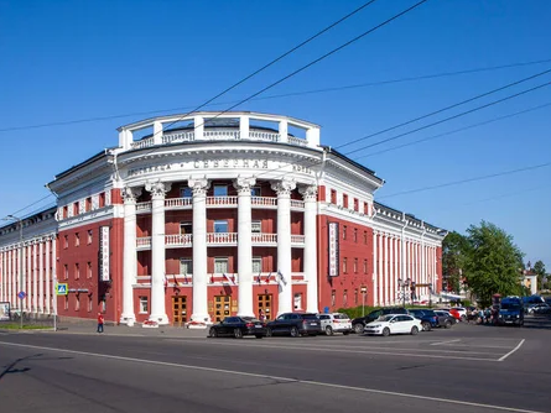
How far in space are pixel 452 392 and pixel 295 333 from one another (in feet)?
95.7

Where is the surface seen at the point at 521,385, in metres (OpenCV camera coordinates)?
(6.04, 4.39, 16.76)

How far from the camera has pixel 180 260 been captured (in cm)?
5617

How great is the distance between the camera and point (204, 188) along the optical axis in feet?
176

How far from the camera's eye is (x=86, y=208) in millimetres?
65006

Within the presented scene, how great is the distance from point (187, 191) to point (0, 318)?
33.5m

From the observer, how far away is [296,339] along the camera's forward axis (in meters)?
41.0

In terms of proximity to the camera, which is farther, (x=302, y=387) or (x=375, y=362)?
(x=375, y=362)

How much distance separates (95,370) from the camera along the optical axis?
69.1ft

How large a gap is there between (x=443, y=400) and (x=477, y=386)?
2.74 metres

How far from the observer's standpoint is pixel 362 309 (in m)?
58.8

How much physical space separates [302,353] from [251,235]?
2620cm

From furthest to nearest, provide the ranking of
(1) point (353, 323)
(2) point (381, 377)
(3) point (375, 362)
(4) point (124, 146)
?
(4) point (124, 146)
(1) point (353, 323)
(3) point (375, 362)
(2) point (381, 377)

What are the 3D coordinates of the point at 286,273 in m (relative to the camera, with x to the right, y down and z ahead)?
(0.89, 5.40, 54.48)

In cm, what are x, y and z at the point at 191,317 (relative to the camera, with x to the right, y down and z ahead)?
(-665, 874, 5359)

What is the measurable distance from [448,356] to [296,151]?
101ft

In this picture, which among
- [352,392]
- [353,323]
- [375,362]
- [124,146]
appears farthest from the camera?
[124,146]

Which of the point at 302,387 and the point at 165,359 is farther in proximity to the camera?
the point at 165,359

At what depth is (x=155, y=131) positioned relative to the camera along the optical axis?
54945 mm

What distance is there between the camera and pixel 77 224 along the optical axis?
6698cm

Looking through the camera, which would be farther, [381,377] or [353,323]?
[353,323]

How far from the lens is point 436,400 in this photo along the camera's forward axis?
1413 cm

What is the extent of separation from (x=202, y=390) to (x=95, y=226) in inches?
1909
